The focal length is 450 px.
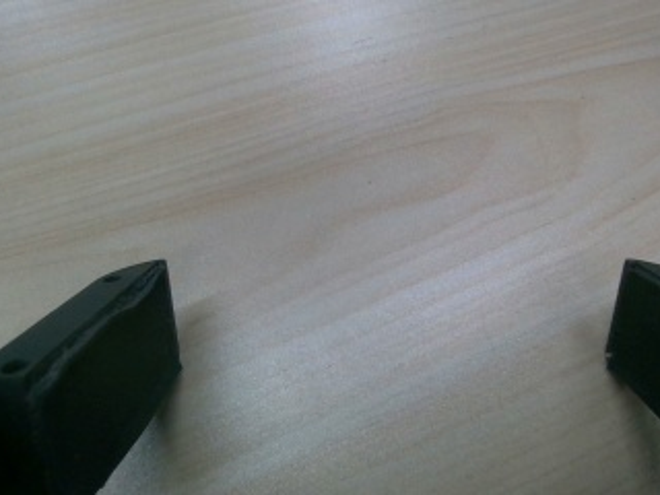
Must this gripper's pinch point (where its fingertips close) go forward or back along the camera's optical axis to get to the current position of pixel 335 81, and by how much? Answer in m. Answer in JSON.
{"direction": "forward", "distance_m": 0.023}

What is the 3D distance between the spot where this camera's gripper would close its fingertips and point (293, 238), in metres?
0.025

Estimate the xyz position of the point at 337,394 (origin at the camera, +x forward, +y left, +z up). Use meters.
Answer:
(0.096, -0.002, -0.032)

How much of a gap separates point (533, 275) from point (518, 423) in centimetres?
3.5

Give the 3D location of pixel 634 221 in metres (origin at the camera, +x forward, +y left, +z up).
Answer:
(0.112, -0.078, 0.007)

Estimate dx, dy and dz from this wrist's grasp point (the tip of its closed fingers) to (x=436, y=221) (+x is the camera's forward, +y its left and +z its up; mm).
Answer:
(1, -13, 14)

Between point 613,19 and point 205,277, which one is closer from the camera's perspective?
point 205,277

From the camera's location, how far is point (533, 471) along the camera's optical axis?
0.088 meters

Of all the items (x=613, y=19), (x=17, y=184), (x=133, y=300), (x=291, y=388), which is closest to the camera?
(x=133, y=300)

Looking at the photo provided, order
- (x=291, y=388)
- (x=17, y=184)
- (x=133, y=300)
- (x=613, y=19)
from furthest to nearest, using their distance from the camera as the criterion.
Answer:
(x=613, y=19), (x=17, y=184), (x=291, y=388), (x=133, y=300)

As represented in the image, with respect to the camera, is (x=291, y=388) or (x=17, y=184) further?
(x=17, y=184)

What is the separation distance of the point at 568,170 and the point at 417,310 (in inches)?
2.31

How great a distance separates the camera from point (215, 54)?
14.3cm

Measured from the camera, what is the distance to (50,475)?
0.056m

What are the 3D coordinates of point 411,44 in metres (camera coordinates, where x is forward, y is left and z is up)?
(0.142, -0.026, 0.065)

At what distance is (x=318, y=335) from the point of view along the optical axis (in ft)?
0.334

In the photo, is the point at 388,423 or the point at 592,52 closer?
the point at 388,423

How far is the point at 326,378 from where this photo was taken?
0.097 meters

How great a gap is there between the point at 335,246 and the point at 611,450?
7.4 cm

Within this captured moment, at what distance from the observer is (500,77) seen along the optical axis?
134 millimetres

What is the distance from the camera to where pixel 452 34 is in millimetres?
144

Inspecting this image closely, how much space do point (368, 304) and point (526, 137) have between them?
2.64 inches

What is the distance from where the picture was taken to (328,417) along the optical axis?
9.4cm

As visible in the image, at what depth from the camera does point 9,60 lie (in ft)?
0.472

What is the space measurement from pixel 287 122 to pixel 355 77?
0.027m

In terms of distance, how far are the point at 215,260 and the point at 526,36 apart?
0.395 ft

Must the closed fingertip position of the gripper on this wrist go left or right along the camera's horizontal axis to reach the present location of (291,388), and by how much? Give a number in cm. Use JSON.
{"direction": "left", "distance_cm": 2.2}
